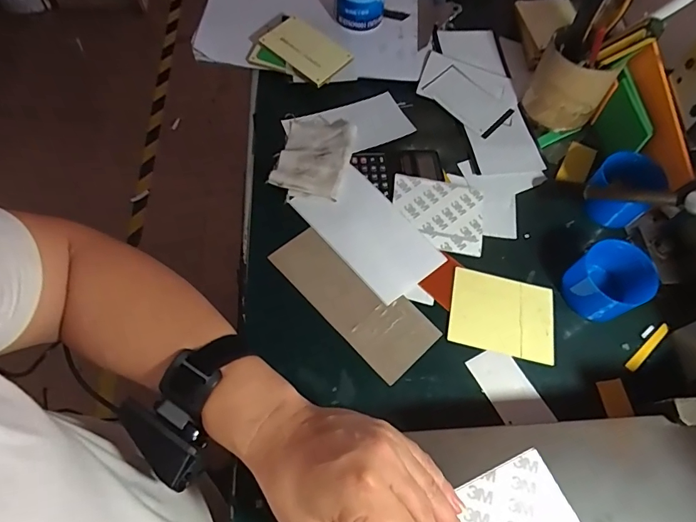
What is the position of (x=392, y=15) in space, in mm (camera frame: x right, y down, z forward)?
(58, -319, 581)

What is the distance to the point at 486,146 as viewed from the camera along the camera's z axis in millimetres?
510

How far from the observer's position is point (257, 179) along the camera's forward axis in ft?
1.528

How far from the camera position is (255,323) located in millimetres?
412

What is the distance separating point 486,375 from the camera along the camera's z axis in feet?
1.302

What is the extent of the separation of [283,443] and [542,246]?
334 mm

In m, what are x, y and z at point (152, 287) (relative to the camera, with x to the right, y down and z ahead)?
(-0.147, 0.020, 0.331)

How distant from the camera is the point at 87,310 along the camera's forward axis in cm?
31.3

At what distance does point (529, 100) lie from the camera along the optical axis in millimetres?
530

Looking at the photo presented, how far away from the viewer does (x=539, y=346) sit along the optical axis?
410 millimetres

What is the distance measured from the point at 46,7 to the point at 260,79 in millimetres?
2297

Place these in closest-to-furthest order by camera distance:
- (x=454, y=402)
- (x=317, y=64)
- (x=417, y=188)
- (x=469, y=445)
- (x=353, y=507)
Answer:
1. (x=353, y=507)
2. (x=469, y=445)
3. (x=454, y=402)
4. (x=417, y=188)
5. (x=317, y=64)

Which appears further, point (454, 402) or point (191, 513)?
point (454, 402)

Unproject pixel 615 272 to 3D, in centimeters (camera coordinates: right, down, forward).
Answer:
(25.7, 1.1, 42.2)

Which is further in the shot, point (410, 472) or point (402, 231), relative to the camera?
point (402, 231)

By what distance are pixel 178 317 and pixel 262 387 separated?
8.4cm

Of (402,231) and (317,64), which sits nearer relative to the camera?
(402,231)

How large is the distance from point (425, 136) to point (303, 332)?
265 millimetres

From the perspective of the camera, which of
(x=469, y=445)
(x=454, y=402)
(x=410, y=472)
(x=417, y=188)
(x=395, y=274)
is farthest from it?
(x=417, y=188)

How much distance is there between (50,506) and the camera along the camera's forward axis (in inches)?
8.47

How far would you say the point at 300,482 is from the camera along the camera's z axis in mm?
254

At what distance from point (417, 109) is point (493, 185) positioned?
13.3 centimetres

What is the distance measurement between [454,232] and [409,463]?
9.82 inches
